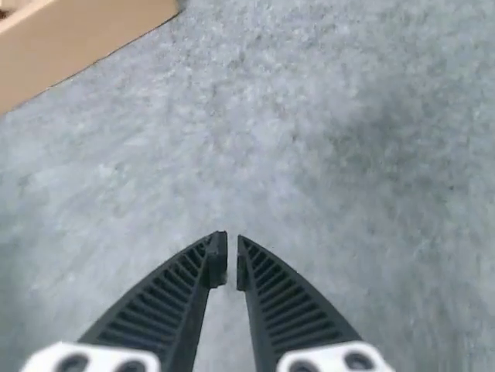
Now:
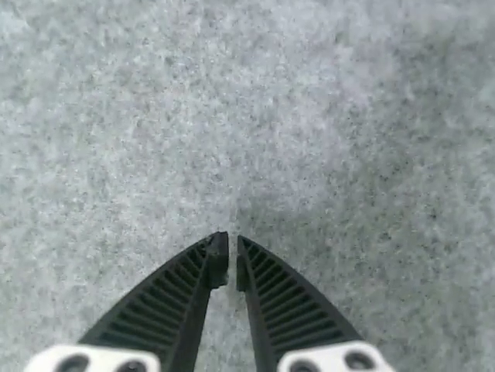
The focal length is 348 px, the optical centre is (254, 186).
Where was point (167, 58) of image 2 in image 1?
[198, 172]
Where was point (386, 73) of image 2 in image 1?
[326, 151]
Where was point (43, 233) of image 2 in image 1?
hidden
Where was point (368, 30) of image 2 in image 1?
[310, 128]
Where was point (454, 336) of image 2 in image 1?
[399, 299]
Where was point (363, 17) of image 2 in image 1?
[305, 121]
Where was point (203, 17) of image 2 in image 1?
[213, 143]
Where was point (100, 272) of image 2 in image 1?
hidden
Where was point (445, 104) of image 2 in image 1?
[364, 162]
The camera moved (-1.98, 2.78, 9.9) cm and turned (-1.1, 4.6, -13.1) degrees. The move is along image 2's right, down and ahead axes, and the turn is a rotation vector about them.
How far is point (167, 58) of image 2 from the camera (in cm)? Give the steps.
Match in image 1: (198, 172)
Lens distortion: small
With the camera's turn undone = (198, 172) rotated by (1.1, -4.6, 13.1) degrees = (175, 149)
Shift in y = 149 - 58 = 91 px
Pixels from centre = 149 - 186 = -37 px
Depth = (focal length * move down - pixels from centre * move ahead) / shift = (348 * 2.78 - (-37) * 9.9) / 91 = (967.44 - (-366.3)) / 91 = 1333.74 / 91 = 14.7 cm
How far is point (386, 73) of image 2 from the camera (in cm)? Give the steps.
Match in image 1: (326, 151)
Lens distortion: small
With the camera's turn undone = (326, 151) rotated by (1.1, -4.6, 13.1) degrees = (304, 159)
Shift in y = 159 - 73 = 86 px
Pixels from centre = 159 - 186 = -27 px
Depth = (focal length * move down - pixels from centre * move ahead) / shift = (348 * 2.78 - (-27) * 9.9) / 86 = (967.44 - (-267.3)) / 86 = 1234.74 / 86 = 14.4 cm
